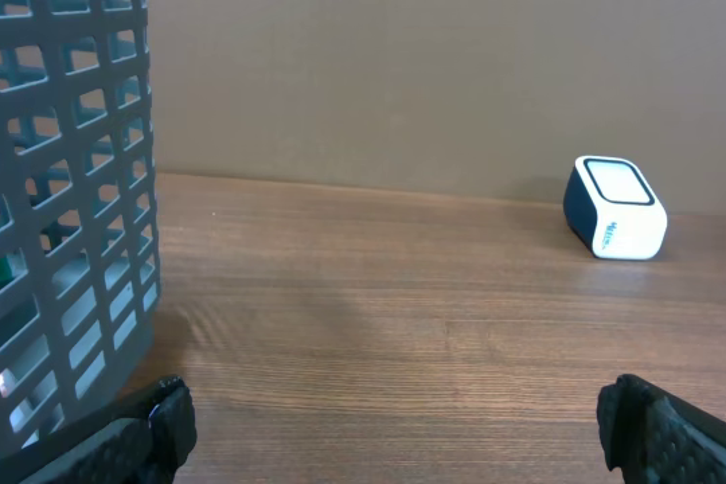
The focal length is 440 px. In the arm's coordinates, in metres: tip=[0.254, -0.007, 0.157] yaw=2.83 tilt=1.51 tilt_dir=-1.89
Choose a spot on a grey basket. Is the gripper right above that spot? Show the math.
Grey basket: at (66, 257)
Where the gripper would land: below the image
Offset right in the image ≈ -0.155 m
Offset up in the image ≈ 0.109 m
Image right, in the arm's axes = (cos(yaw), sin(yaw)) = (cos(2.83), sin(2.83)) = (-0.952, 0.307)
Image up, in the arm's axes = (-sin(yaw), cos(yaw)) = (-0.307, -0.952)
Move = offset right · image right + offset up · image up = -0.155 · (-0.952, 0.307) + 0.109 · (-0.307, -0.952) = (0.114, -0.151) m
Goal = tip + move = (0.254, -0.007) + (0.114, -0.151) = (0.368, -0.158) m
Length of the move = √(0.114² + (-0.151)²) = 0.189 m
Lined up (within 0.02 m)? 0.189 ≥ 0.02, so no
